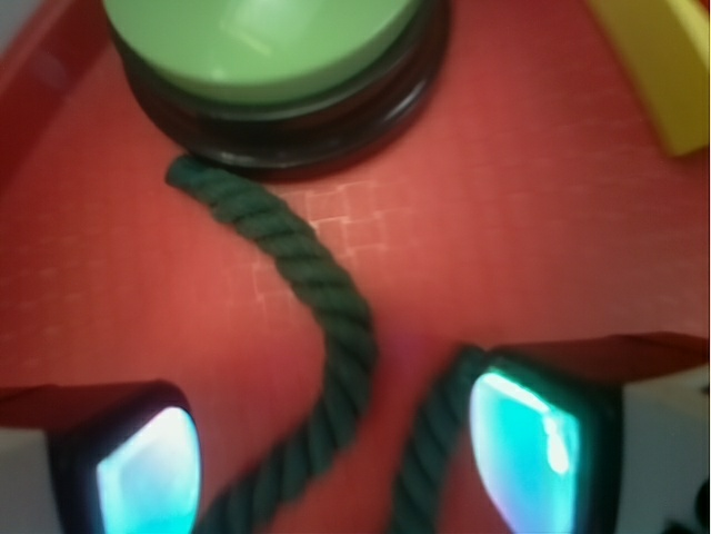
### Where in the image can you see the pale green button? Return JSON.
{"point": [261, 46]}

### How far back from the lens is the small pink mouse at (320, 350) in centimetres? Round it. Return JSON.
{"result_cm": null}

